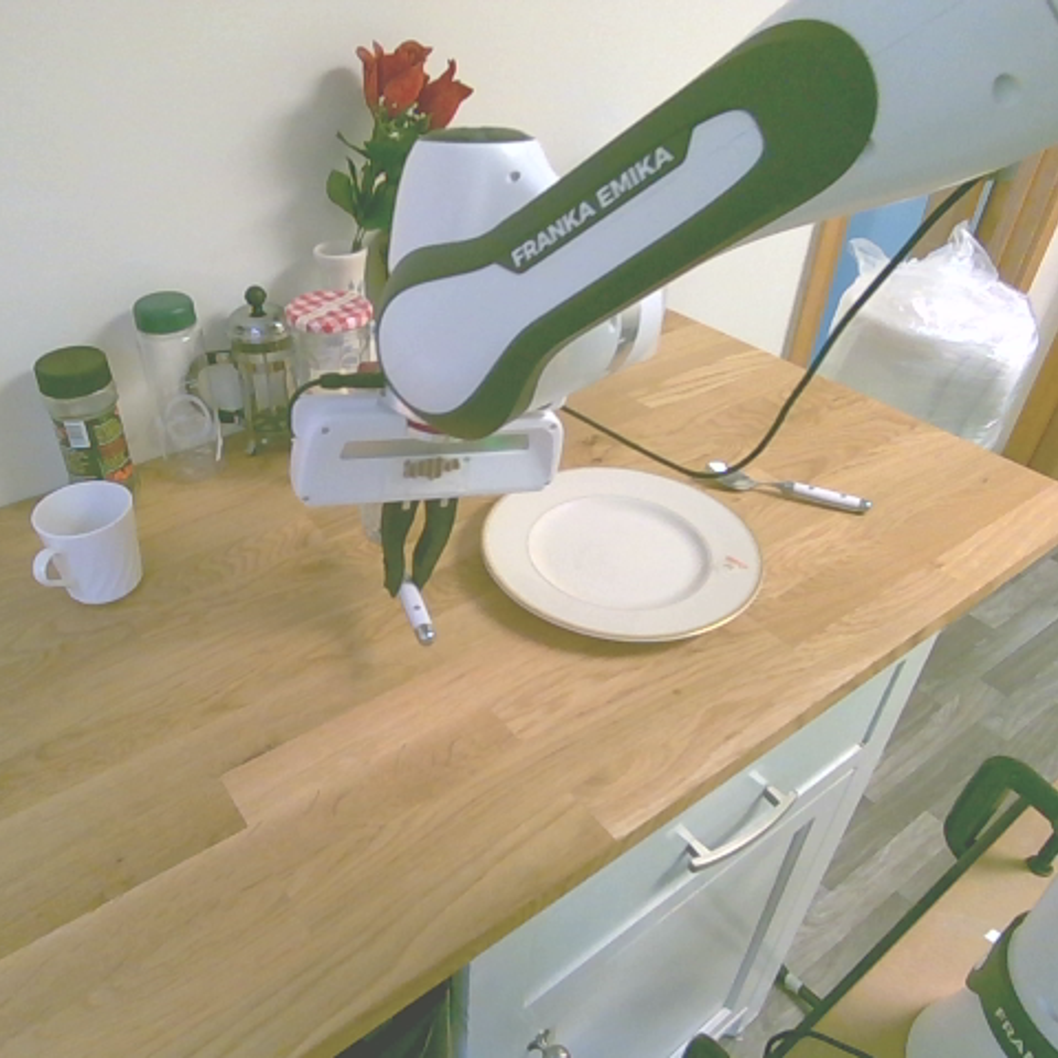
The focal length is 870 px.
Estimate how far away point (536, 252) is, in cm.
37.6
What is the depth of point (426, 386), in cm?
42.7
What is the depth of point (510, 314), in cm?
39.3
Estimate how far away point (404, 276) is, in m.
0.426
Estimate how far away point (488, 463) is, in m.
0.634
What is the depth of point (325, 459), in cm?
59.3
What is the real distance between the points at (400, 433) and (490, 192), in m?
0.173
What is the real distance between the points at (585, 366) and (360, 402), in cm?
18.3
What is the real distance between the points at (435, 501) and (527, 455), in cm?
7.7
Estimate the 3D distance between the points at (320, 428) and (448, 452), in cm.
9.7
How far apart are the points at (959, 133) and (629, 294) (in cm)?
12.6
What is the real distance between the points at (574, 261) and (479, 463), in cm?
27.2
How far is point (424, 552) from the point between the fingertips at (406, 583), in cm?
4.2
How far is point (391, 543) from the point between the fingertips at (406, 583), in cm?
5.6
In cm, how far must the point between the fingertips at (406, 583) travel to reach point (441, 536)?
5.8
